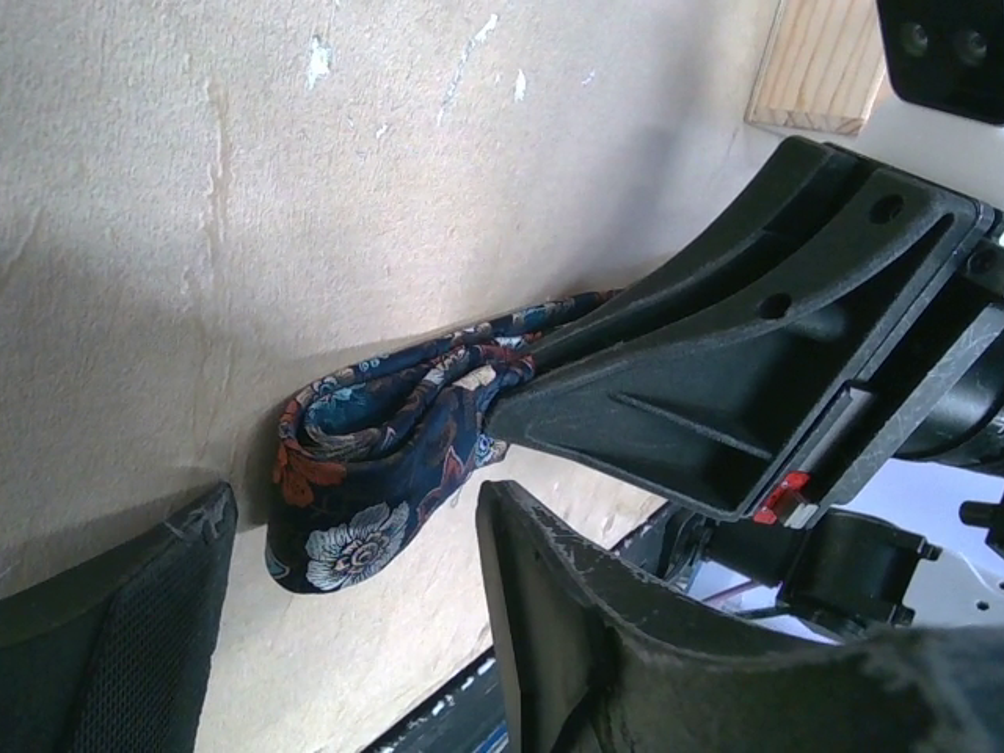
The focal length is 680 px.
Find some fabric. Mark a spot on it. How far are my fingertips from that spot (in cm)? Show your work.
Where the fingertips would meet: pixel (368, 497), depth ~ 14.8 cm
Fabric: pixel (381, 440), depth ~ 15.2 cm
Ahead = object depth - fingertip depth = 15.2 - 14.8 = 0.4 cm
Right of the fingertips ~ 0.3 cm
Down from the fingertips ~ -1.2 cm
Straight-line distance = sqrt(ahead**2 + right**2 + down**2) = sqrt(0.4**2 + 0.3**2 + (-1.2)**2) = 1.3 cm
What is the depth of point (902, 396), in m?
0.173
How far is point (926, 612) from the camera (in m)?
0.431
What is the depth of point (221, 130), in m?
0.118
